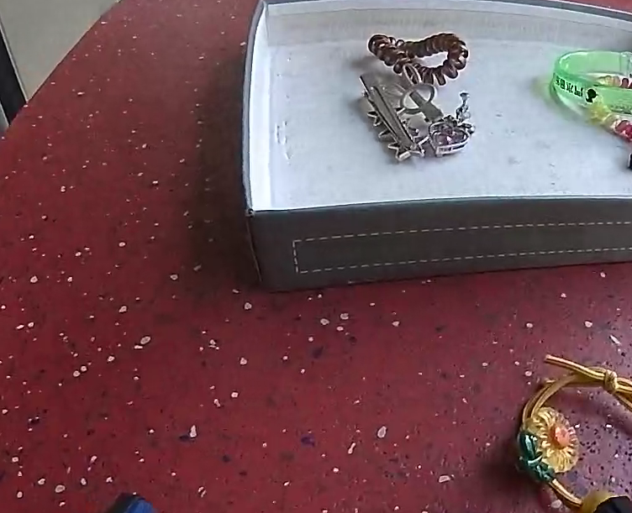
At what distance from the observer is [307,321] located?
0.557 ft

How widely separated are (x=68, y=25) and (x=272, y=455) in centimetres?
100.7

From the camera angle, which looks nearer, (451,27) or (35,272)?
(35,272)

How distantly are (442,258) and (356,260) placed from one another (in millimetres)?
29

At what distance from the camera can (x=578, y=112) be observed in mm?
248

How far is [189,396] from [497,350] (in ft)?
0.325

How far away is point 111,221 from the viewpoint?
0.711ft

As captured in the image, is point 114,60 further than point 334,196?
Yes

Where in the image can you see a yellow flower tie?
[599,431]

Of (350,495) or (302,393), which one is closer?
(350,495)

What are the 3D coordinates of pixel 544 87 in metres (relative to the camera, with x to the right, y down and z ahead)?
(0.126, -0.102, 0.267)

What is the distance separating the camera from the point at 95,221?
0.718 ft

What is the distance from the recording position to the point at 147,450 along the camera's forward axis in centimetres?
14.3

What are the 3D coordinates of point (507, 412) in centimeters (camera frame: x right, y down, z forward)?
(5.7, 4.6, 14.1)

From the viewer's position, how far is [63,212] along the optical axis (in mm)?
228

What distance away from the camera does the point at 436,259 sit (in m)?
0.171

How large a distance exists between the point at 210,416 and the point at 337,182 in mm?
109

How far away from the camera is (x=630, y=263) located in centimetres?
17.9
